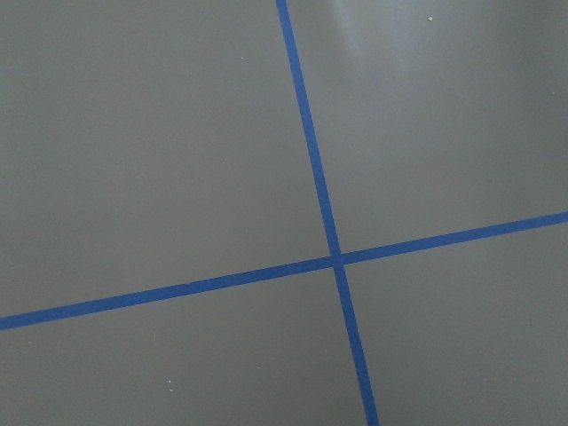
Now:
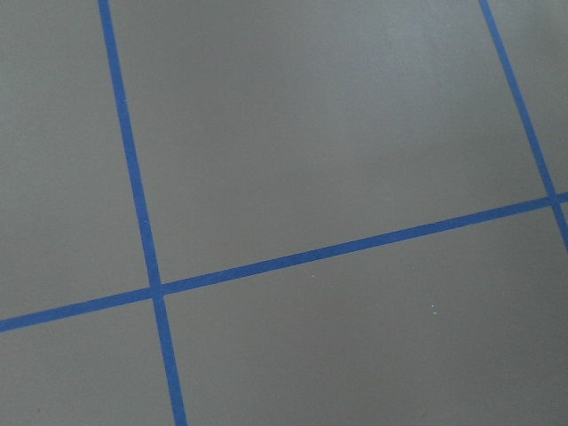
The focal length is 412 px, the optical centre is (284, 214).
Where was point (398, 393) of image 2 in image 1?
out of view
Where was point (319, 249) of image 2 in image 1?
[46, 310]
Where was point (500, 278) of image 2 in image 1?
[262, 349]
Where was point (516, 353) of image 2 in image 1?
out of view
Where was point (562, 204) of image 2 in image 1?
[348, 265]
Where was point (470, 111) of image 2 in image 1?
[253, 155]
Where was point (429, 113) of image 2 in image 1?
[204, 155]
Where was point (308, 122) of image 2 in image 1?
[57, 161]
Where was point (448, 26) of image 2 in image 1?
[241, 58]
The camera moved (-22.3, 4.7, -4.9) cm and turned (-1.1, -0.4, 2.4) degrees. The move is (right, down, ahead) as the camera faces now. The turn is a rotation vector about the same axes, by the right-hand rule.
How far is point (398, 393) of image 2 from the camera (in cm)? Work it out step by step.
Same point in image 1: out of view, so can't triangulate
Depth ≈ 37.4 cm
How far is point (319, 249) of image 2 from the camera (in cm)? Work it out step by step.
Same point in image 1: (46, 310)
Lens distortion: small
Corrected for the turn = (46, 310) rotated by (1.1, 0.4, -2.4) degrees = (55, 311)
Shift in x = 55 − 319 = -264 px
Pixels from centre = 55 − 284 = -229 px
Depth = (focal length × move right − pixels from centre × move ahead) / shift = (412 × (-22.3) − (-229) × (-4.9)) / (-264) = (-9187.6 − 1122.1) / (-264) = -10309.7 / (-264) = 39.1 cm
